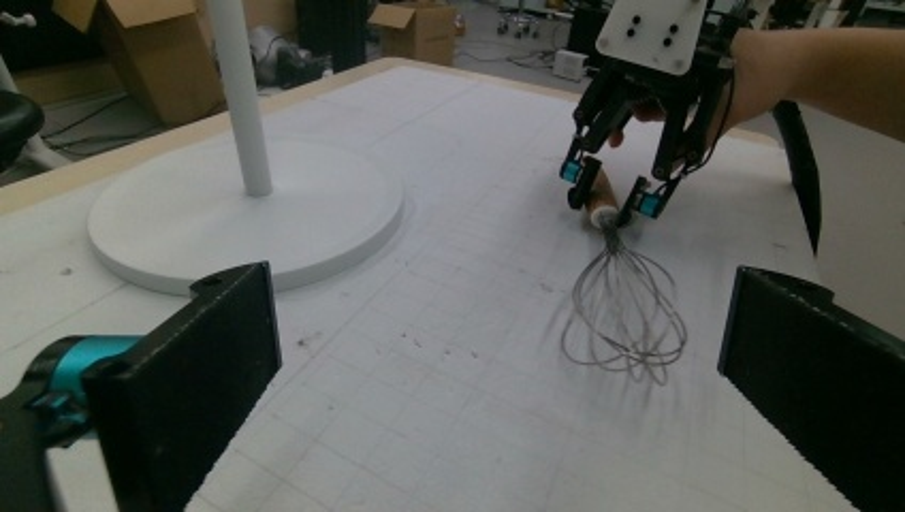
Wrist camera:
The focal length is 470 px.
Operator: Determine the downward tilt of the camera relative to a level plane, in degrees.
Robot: 36
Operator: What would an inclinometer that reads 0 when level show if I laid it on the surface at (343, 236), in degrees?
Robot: 1
